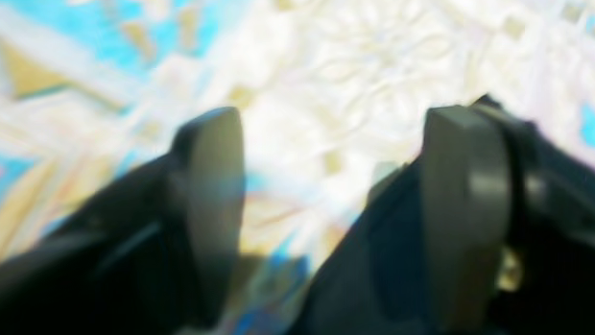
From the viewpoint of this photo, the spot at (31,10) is 6.2in away.
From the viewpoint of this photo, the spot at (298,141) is 6.1in away.
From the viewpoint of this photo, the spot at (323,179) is 6.0in away.
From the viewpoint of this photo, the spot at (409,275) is 5.3in away.
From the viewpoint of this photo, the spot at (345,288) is 5.5in away.
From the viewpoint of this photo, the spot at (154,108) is 6.0in away.
